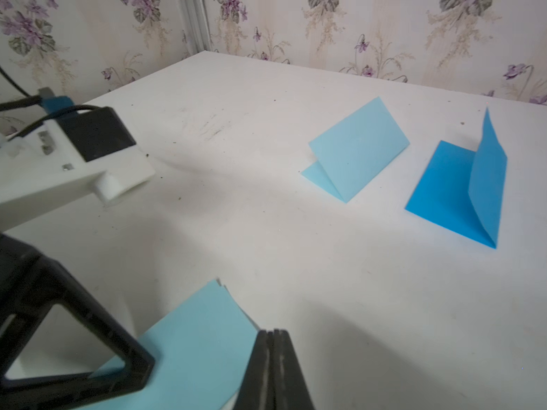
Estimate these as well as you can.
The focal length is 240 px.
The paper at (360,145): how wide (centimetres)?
About 6.3 centimetres

